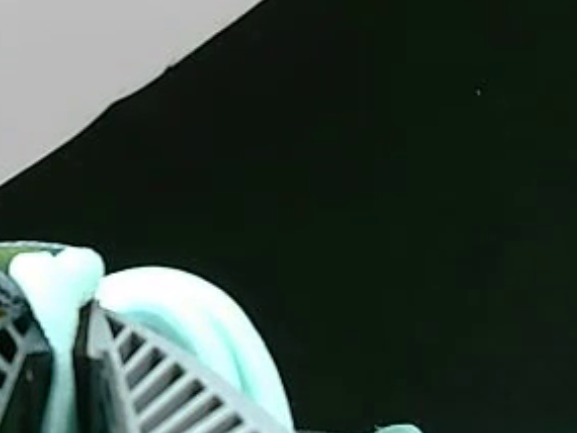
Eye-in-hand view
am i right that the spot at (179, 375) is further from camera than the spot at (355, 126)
no
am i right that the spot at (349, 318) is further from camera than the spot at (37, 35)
no
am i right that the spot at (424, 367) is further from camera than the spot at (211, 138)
no
